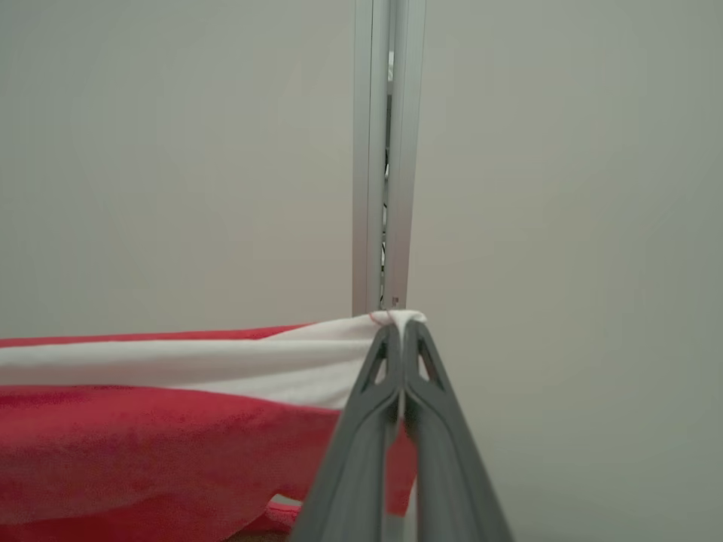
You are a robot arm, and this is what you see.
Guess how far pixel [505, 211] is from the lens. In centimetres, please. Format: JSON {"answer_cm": 38}
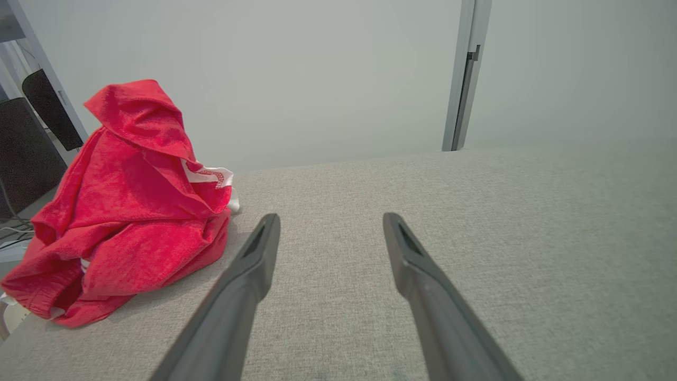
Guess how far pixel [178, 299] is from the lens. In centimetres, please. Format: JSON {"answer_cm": 22}
